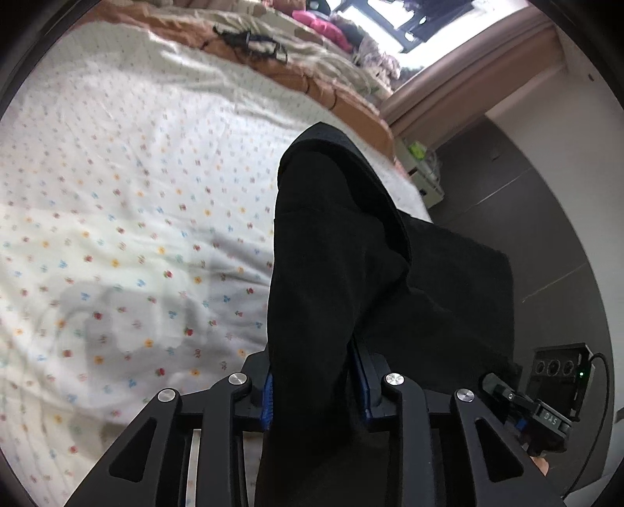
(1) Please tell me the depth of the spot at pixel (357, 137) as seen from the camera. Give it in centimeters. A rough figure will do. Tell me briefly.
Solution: The spot at pixel (357, 137) sits 62 cm from the camera.
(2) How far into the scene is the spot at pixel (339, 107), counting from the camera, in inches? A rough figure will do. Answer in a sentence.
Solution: The distance from the camera to the spot at pixel (339, 107) is 22 in.
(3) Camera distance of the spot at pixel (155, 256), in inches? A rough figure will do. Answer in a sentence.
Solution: The estimated depth of the spot at pixel (155, 256) from the camera is 8 in.
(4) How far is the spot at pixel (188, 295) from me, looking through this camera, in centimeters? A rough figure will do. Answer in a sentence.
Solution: The distance from the camera to the spot at pixel (188, 295) is 21 cm.
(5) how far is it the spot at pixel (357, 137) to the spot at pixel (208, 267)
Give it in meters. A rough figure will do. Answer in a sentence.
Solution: The Euclidean distance from the spot at pixel (357, 137) to the spot at pixel (208, 267) measures 0.60 m.
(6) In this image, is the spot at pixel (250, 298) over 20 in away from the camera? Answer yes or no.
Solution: no
